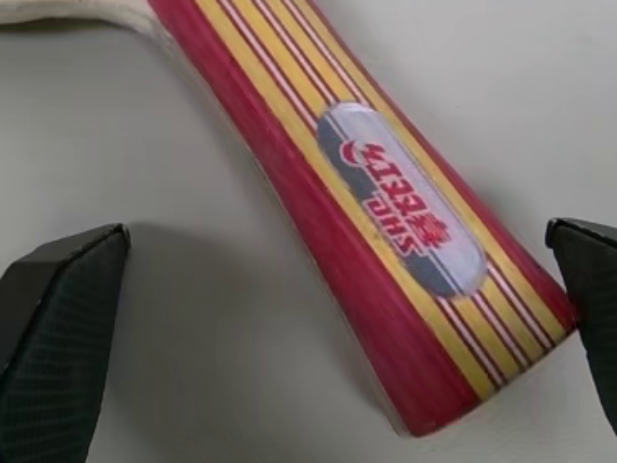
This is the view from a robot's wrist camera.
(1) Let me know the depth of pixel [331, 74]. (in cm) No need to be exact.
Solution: ~10cm
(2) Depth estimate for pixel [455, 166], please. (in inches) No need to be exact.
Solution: ~5in
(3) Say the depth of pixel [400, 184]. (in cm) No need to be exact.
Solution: ~9cm
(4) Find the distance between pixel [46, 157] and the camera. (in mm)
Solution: ~106mm
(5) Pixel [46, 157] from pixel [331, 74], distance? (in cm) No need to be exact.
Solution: ~5cm
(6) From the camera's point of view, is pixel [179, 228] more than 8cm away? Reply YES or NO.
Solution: YES
